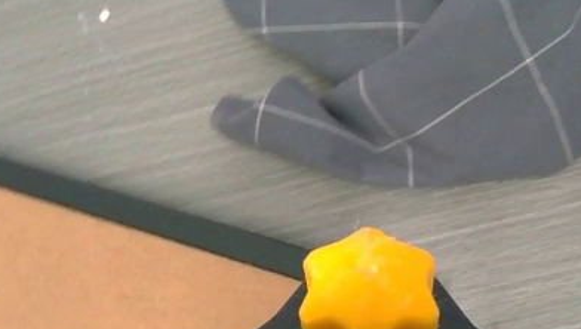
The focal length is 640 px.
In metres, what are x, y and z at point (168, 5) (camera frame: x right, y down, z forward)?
(-0.087, -0.116, 0.499)

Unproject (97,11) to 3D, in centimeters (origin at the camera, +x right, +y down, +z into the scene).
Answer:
(-14.2, -11.4, 51.5)

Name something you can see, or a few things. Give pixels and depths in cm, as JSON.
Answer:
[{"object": "yellow-orange fluted tool handle", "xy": [365, 283], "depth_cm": 8.4}]

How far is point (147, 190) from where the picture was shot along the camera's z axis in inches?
18.00

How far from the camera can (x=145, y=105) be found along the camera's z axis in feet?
1.569

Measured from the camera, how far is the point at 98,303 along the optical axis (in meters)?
0.426

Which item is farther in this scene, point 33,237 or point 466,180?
point 33,237

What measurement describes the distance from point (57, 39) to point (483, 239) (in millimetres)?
349

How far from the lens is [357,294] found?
0.277 feet

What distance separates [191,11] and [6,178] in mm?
175

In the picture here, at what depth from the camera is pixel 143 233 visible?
17.07 inches

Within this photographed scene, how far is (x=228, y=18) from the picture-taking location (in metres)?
0.482

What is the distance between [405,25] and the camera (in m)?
0.407

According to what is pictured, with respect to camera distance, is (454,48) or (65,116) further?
(65,116)

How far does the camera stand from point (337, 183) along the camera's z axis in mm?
420

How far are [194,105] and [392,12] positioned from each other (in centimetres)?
15.2

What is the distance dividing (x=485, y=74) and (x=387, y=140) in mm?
69
